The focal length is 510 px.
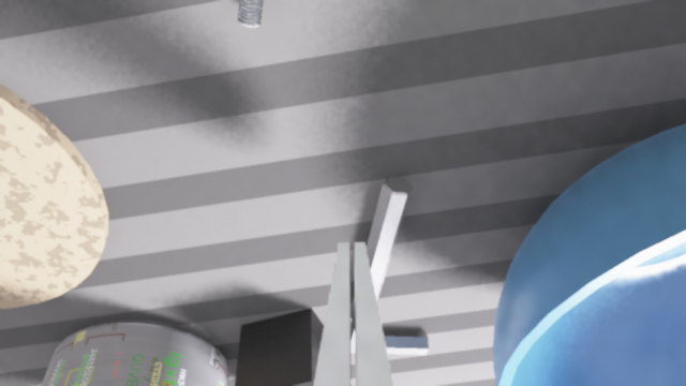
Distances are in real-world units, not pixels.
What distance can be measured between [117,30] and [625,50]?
0.384 ft

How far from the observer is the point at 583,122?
0.444ft

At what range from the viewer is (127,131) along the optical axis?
13.0 cm

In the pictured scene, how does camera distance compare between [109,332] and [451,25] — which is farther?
[109,332]

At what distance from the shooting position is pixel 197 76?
12.0 cm

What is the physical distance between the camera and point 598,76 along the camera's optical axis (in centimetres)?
12.6

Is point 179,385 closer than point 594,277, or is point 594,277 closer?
point 594,277

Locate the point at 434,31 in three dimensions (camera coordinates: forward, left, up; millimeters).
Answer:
(116, -21, 37)

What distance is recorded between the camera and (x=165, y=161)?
5.39 inches

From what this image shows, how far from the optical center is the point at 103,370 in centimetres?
16.7

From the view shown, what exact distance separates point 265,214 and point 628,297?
0.428 feet

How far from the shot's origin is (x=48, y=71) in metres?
0.117

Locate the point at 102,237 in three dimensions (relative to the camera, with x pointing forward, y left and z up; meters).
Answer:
(0.150, 0.071, -0.013)

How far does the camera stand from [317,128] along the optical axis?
5.20 inches

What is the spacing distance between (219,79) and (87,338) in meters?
0.113

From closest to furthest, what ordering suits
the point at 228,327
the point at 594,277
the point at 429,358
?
the point at 594,277, the point at 228,327, the point at 429,358
